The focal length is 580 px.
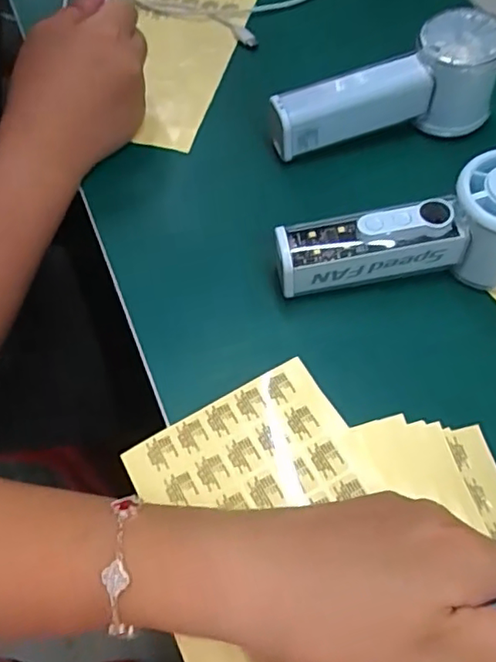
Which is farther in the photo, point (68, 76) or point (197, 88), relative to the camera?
point (197, 88)

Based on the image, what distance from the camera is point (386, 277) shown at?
12.99 inches

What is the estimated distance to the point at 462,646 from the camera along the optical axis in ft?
0.576

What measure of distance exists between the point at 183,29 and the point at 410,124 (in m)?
0.201

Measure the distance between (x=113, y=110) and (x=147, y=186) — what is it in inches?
2.03

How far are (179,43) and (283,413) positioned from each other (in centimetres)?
31.7

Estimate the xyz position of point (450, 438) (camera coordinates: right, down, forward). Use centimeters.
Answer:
(10.3, 5.4, 29.4)

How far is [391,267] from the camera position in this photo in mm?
321

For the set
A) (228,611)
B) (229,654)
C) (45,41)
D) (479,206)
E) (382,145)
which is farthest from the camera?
(382,145)

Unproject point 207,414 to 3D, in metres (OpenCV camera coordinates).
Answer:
(-0.021, 0.043, 0.295)

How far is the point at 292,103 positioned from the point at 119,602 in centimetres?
29.6

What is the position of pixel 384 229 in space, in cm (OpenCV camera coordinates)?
(7.2, -5.3, 30.6)

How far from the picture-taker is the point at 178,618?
19.1 cm

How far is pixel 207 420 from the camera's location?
0.294m

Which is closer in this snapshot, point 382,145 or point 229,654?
point 229,654

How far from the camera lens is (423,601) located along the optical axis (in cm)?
17.8

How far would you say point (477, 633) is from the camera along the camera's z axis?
0.176 meters

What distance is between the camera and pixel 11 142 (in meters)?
0.339

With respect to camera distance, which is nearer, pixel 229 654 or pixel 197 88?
pixel 229 654

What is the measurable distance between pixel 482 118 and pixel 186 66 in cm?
21.6

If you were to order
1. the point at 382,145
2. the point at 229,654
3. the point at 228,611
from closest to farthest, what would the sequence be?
the point at 228,611 < the point at 229,654 < the point at 382,145

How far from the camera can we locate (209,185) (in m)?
0.401

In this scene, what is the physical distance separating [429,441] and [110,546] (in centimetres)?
16.8
